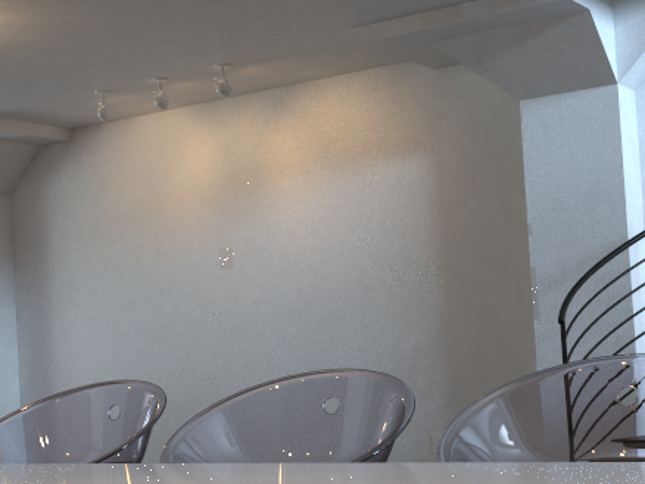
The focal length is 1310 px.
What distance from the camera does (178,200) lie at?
9.73 meters

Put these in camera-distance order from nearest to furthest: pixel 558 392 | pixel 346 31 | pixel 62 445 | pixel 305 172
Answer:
pixel 558 392 < pixel 62 445 < pixel 346 31 < pixel 305 172

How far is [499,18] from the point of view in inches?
294

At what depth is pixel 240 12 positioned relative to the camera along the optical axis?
7283 mm

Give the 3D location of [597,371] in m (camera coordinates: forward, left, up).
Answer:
(2.49, -0.52, -0.25)

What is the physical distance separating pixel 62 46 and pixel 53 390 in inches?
139

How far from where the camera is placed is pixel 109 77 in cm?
861

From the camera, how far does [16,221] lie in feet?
34.8

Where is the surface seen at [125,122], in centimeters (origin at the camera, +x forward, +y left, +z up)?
(1003, 151, 92)

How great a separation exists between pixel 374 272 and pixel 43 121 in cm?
294

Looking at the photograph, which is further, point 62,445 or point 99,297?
point 99,297

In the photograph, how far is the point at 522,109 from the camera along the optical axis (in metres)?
8.00

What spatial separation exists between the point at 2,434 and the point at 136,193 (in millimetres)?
6926

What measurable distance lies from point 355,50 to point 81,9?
2.03 metres

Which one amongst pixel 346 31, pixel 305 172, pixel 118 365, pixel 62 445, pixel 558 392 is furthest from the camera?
pixel 118 365

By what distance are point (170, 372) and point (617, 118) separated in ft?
12.7

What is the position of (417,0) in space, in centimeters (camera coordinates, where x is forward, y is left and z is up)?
(731, -52, 132)

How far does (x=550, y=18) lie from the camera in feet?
24.7

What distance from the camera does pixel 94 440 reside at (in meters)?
3.13

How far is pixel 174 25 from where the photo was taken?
745cm

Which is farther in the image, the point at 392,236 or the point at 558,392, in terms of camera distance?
the point at 392,236

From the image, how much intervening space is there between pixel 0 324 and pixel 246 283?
2.33 metres
